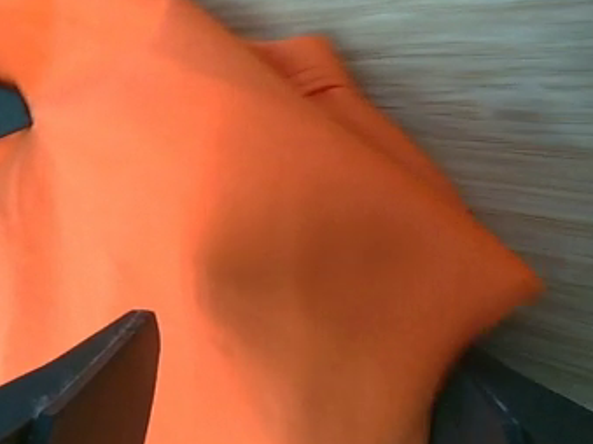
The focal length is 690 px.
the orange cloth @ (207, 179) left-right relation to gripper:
left
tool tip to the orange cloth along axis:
29 mm
